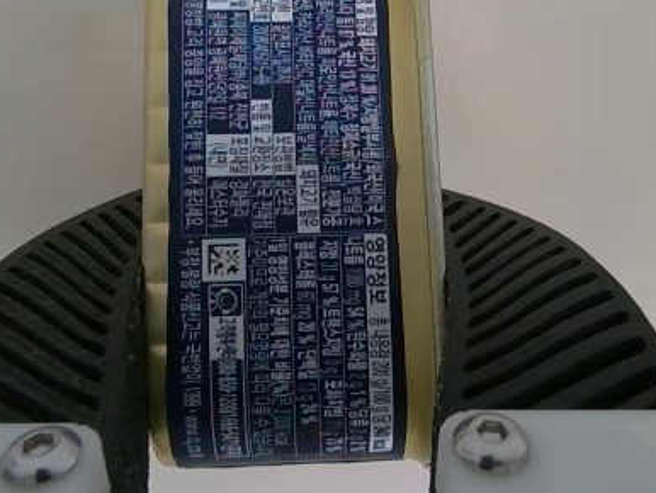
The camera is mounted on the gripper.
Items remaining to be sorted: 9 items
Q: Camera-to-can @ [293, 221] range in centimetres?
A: 10.2 centimeters
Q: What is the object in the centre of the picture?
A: It is a gold-coloured can with a dark blue printed label.
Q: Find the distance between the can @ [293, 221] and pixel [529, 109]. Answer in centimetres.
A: 11.3 centimeters
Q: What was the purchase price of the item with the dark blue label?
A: The purchase price cannot be determined from the photo.
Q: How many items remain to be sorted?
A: 9 items
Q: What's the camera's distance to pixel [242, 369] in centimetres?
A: 10.0 centimeters
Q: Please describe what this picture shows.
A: The picture shows a gold-coloured can with a dark blue label printed in Korean, held between two black ribbed gripper fingers against a pale background.
